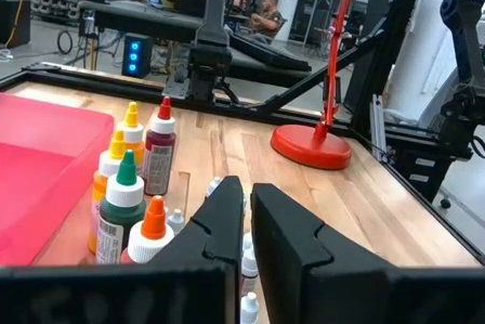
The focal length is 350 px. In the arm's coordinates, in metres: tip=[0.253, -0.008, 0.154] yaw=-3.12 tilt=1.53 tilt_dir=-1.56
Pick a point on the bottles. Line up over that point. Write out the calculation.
Bottles: pixel (134, 194)
Going straight down, the gripper lands: below the image
Offset right in the image ≈ -0.055 m
Offset up in the image ≈ 0.129 m
Image right, in the arm's axes = (cos(yaw), sin(yaw)) = (cos(-3.12), sin(-3.12)) = (-1.000, -0.022)
Image up, in the arm's axes = (-sin(yaw), cos(yaw)) = (0.022, -1.000)
Move = offset right × image right + offset up × image up = -0.055 × (-1.000, -0.022) + 0.129 × (0.022, -1.000) = (0.058, -0.128) m
New position = tip + move = (0.253, -0.008) + (0.058, -0.128) = (0.311, -0.136) m
Distance to move = √(0.058² + (-0.128)²) = 0.141 m
Lined up before moving (within 0.02 m)? 0.141 ≥ 0.02, so no
